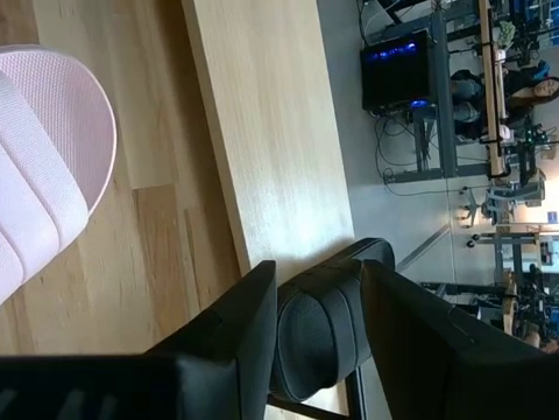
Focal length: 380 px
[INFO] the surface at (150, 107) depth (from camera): 28 cm.
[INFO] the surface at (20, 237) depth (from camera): 16 cm.
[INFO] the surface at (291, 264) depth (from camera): 35 cm.
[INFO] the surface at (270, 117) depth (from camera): 33 cm.
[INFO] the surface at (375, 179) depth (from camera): 302 cm.
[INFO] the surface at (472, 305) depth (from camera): 333 cm.
